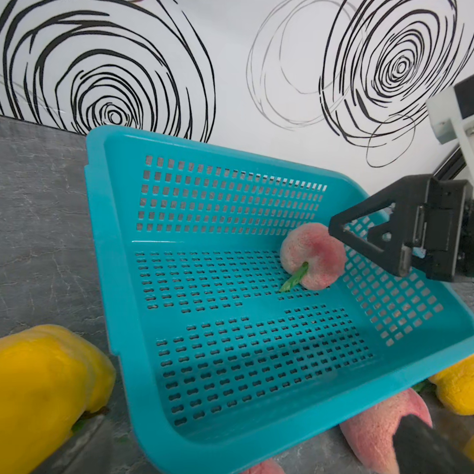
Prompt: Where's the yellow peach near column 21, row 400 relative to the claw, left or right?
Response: Left.

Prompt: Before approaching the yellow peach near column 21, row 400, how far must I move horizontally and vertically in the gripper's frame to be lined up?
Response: 10.9 centimetres to the left, 3.2 centimetres down.

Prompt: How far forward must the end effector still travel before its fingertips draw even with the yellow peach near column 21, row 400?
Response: 3.6 centimetres.

